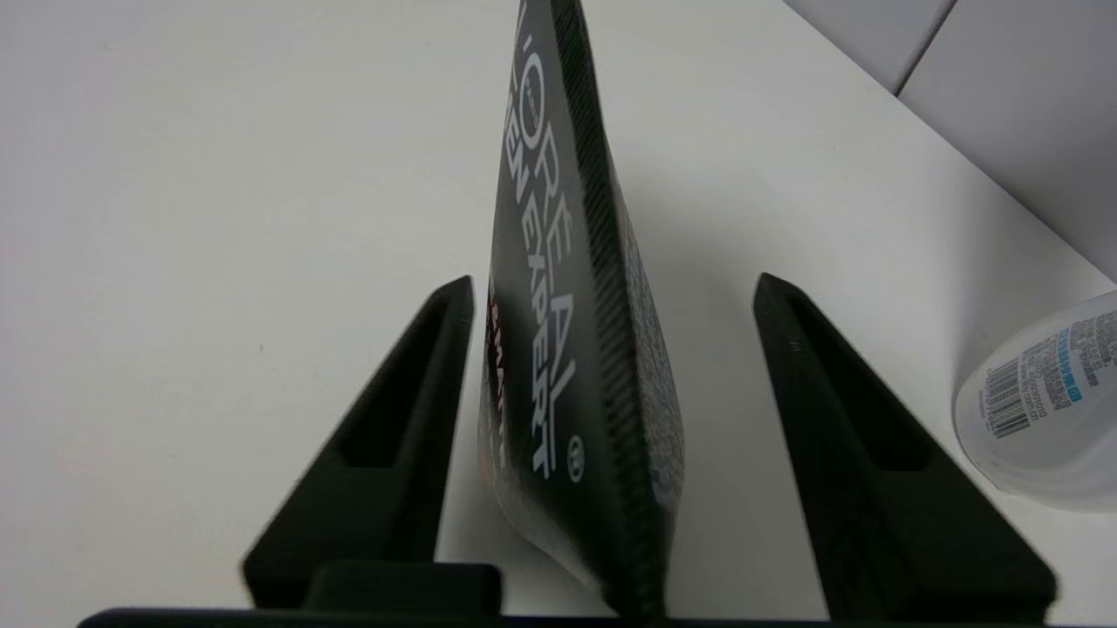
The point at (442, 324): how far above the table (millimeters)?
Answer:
Relative to the table, the height of the point at (442, 324) is 69mm.
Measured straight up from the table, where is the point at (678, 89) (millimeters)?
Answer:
The point at (678, 89) is 0mm above the table.
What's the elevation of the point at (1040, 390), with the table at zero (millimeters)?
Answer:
The point at (1040, 390) is 34mm above the table.
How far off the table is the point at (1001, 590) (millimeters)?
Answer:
The point at (1001, 590) is 93mm above the table.
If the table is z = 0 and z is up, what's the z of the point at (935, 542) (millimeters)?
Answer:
The point at (935, 542) is 89mm above the table.
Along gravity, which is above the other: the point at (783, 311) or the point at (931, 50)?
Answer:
The one that's higher is the point at (783, 311).
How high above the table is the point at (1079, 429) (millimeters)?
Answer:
The point at (1079, 429) is 38mm above the table.
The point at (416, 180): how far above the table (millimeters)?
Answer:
Measured up from the table, the point at (416, 180) is at 0mm.
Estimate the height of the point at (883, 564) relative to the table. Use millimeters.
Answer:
The point at (883, 564) is 84mm above the table.
